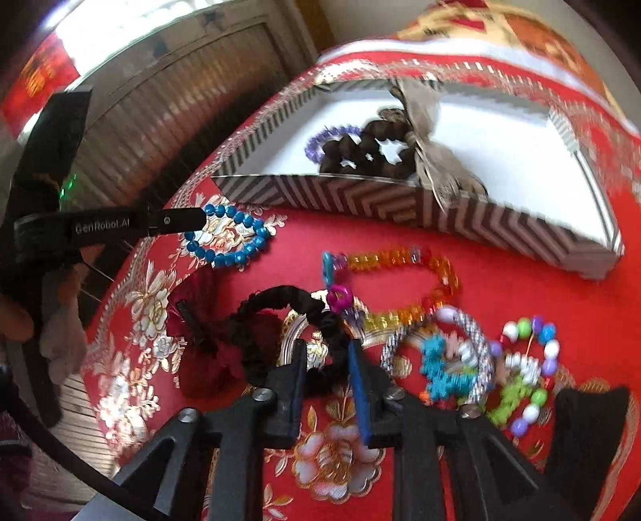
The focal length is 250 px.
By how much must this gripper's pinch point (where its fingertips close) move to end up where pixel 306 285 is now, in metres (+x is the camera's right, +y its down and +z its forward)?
(-0.012, -0.036, 0.029)

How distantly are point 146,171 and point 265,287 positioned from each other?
0.41m

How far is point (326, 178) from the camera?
144 millimetres

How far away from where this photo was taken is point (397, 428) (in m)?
0.07

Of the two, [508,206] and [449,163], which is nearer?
[508,206]

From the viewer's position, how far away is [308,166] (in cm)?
21.9

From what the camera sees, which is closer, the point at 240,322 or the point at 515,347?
the point at 515,347

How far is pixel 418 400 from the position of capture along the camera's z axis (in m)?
0.07

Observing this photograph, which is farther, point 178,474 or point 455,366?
point 455,366

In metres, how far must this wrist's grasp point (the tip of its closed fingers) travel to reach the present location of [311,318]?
0.02

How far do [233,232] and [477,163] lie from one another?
0.740ft

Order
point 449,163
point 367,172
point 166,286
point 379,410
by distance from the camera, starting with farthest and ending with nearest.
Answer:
point 166,286 → point 367,172 → point 449,163 → point 379,410

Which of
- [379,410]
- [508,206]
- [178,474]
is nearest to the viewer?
[178,474]

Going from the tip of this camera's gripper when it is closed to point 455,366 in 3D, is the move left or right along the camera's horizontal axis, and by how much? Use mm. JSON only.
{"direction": "right", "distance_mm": 64}

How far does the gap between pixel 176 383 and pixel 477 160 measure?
0.31 meters

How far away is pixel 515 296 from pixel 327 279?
115 mm

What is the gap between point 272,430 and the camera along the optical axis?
0.220 ft

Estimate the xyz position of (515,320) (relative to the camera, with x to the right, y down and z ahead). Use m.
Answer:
(0.107, 0.020, 0.106)

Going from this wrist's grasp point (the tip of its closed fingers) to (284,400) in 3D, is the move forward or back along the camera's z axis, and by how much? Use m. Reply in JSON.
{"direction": "back", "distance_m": 0.050}

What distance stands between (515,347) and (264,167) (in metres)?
0.27

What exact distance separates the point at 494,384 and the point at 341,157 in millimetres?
174

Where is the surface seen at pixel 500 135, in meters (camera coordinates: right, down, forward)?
(0.185, -0.155, 0.172)

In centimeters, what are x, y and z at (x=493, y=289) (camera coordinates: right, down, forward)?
(9.9, 0.3, 11.8)

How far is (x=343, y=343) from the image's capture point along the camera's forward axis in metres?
0.12

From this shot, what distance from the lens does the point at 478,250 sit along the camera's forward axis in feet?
0.43

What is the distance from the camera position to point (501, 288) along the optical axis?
11.6 cm

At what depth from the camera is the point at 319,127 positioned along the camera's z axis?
258mm
